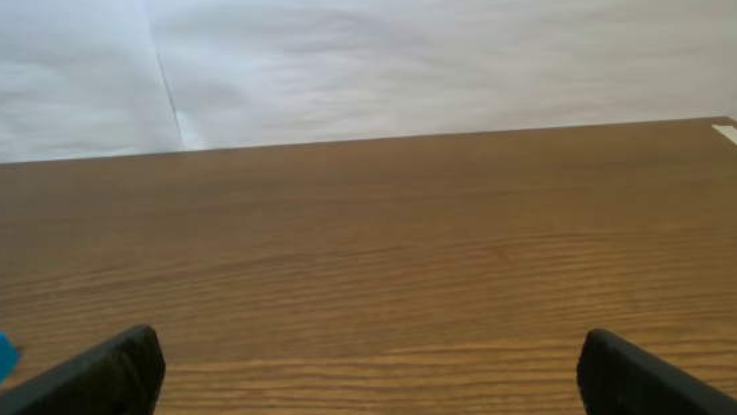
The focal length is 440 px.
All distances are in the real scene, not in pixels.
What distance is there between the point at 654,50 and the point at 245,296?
609 mm

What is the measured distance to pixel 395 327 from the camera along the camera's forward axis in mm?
331

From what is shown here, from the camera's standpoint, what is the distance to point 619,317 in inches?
12.89

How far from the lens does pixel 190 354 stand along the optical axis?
31.7 centimetres

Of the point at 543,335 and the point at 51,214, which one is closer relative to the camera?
the point at 543,335

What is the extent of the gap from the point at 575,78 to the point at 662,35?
0.12m

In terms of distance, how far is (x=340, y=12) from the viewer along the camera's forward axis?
0.54 meters

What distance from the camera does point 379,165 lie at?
0.56m

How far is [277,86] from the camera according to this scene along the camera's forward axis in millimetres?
589

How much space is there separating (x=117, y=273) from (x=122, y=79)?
0.995 feet

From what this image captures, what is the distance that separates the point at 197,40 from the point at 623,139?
0.58 metres

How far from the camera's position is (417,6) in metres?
0.54

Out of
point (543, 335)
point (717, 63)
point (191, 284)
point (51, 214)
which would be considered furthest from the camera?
point (717, 63)

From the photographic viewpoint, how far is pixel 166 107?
59.8 cm

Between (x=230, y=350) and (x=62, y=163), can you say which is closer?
(x=230, y=350)

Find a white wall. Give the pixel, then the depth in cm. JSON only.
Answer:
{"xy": [450, 50], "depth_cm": 57.4}

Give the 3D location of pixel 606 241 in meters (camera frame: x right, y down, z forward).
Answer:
(0.223, 0.032, 0.408)

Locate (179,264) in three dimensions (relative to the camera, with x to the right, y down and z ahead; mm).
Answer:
(-176, 53, 407)
